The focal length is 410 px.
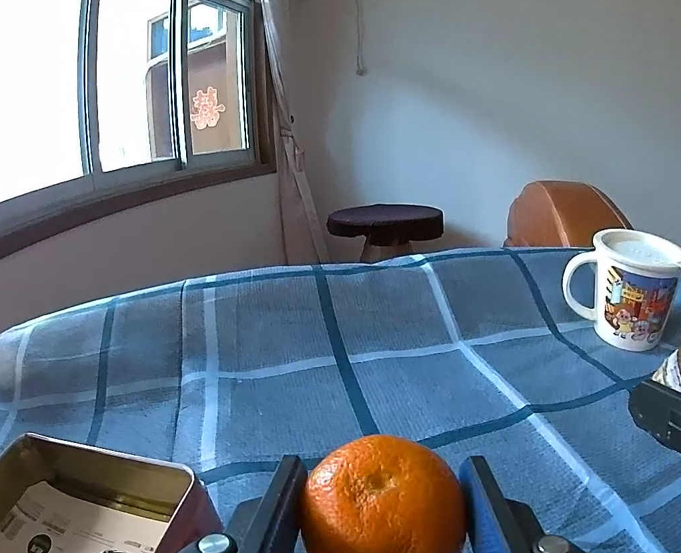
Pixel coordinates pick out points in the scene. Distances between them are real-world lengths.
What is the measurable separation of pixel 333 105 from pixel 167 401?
249.6cm

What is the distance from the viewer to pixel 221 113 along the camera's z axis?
2.146 m

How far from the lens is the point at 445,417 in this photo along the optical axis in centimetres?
25.1

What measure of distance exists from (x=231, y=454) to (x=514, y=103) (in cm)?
245.9

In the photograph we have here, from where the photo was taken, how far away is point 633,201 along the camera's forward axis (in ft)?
6.580

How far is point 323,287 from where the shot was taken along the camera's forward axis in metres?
0.377

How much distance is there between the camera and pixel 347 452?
0.100 m

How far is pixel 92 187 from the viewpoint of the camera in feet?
4.091

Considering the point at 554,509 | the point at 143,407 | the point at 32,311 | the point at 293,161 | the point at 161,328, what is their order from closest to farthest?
the point at 554,509 < the point at 143,407 < the point at 161,328 < the point at 32,311 < the point at 293,161

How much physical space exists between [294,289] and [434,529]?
0.303 meters

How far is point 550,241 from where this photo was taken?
124.8 centimetres

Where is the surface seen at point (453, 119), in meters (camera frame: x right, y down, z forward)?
(0.640, -0.968, 2.275)

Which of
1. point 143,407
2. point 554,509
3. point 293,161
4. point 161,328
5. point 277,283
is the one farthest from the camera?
point 293,161

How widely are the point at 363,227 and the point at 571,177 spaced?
1.288 metres

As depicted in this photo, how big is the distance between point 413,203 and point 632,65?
1693 mm

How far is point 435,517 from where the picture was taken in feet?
0.272

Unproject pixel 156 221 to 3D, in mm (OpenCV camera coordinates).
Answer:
(-725, -242, 1507)

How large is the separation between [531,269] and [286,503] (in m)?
0.384

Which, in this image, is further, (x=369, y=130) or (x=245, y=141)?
(x=369, y=130)

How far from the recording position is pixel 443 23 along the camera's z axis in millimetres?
2099

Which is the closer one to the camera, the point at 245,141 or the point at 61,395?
the point at 61,395

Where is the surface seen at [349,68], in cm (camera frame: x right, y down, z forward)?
(2.9, -133.4, 237.1)
